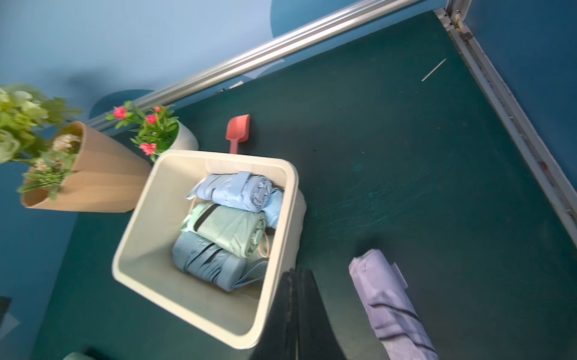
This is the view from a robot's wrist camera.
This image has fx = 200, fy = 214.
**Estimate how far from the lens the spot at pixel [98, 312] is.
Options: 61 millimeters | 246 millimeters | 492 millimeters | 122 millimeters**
492 millimeters

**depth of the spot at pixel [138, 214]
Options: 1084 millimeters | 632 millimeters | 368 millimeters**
368 millimeters

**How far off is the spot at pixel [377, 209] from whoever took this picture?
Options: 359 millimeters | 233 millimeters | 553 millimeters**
359 millimeters

